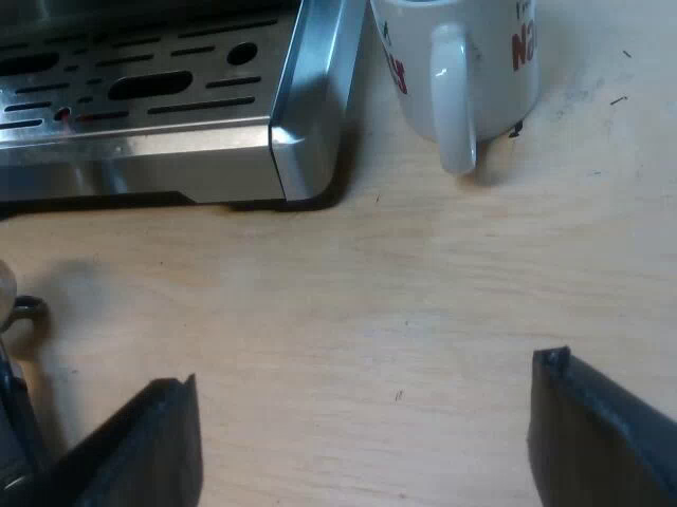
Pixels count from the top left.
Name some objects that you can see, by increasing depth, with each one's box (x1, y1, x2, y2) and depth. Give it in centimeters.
1. white mug: [371, 0, 539, 174]; 29.0 cm
2. silver espresso machine: [0, 0, 367, 205]; 36.1 cm

